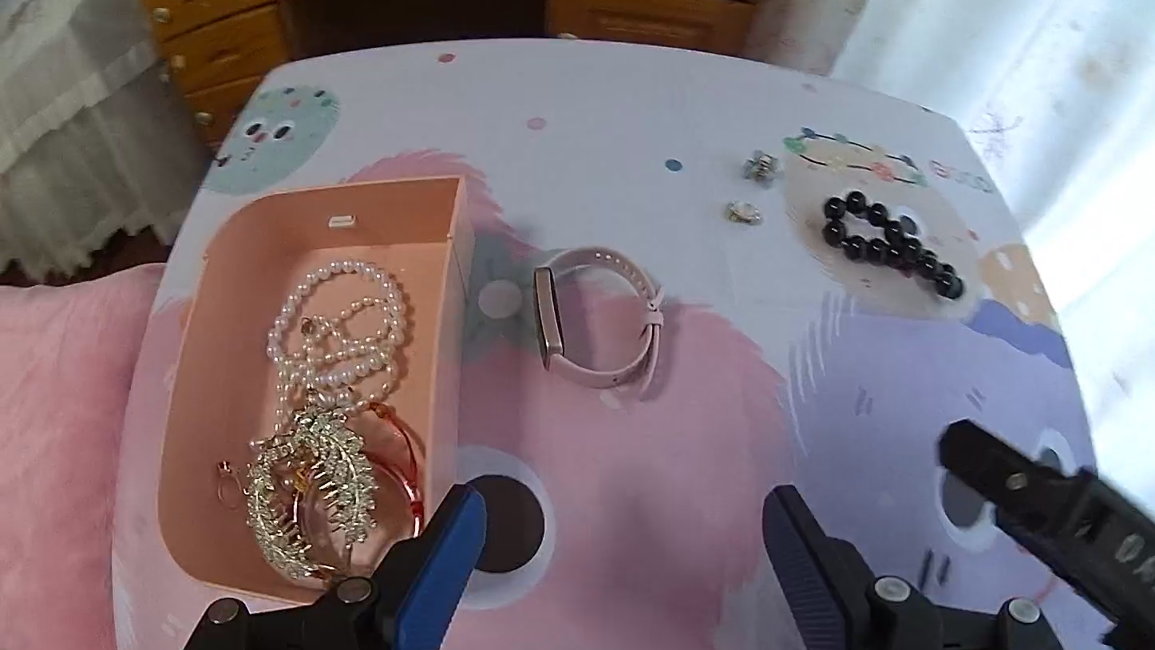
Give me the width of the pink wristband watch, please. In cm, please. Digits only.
6.1
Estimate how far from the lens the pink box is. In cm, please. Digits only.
22.5
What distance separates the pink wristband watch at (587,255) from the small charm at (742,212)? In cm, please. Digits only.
9.8
